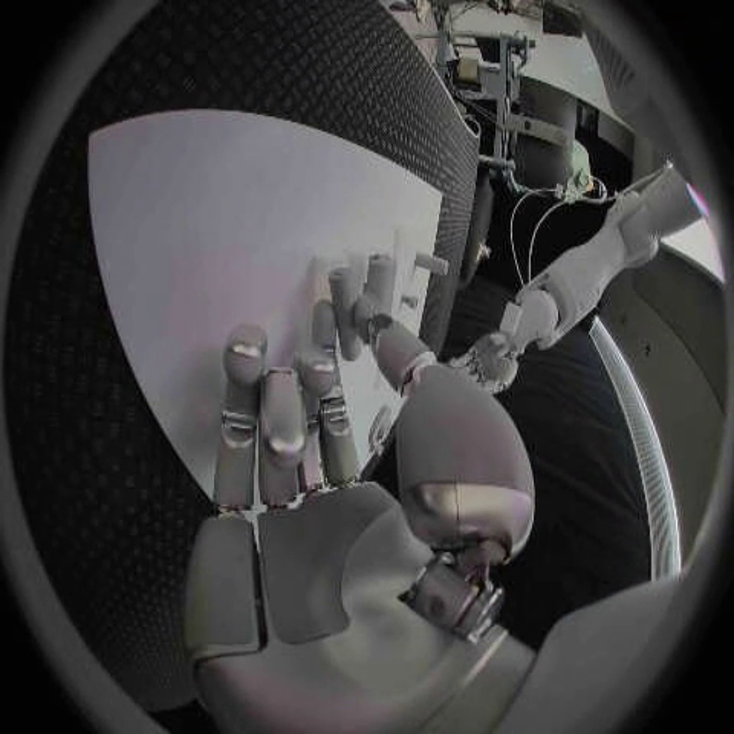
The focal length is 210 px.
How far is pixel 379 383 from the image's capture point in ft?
0.975

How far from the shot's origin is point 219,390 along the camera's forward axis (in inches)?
3.88

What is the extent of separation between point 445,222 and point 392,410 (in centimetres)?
31.7

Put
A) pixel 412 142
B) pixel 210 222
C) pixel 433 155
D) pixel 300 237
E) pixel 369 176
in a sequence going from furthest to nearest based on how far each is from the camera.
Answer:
pixel 433 155 → pixel 412 142 → pixel 369 176 → pixel 300 237 → pixel 210 222

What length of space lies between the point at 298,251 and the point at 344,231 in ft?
0.144

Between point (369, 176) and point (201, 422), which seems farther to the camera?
point (369, 176)

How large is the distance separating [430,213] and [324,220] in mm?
214

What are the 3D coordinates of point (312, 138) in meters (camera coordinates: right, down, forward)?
(-0.030, -0.108, 0.092)

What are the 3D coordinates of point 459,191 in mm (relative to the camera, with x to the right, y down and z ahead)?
(213, -307, 369)

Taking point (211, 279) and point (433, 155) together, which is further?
point (433, 155)

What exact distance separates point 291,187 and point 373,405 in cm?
25.4

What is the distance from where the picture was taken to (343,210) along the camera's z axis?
0.437ft

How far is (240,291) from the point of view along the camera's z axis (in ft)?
0.307

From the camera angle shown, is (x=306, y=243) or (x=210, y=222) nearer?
(x=210, y=222)

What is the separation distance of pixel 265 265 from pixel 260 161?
4.5 cm

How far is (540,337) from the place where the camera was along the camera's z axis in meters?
0.302

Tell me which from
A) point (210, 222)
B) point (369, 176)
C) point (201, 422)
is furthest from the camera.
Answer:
point (369, 176)

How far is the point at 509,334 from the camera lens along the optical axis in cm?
35.1

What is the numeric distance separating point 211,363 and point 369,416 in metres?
0.241

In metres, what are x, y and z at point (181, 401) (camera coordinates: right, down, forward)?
(-0.093, 0.015, 0.079)

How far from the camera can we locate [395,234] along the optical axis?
201 millimetres

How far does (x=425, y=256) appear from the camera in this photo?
242mm

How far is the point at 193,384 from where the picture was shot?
0.084 meters
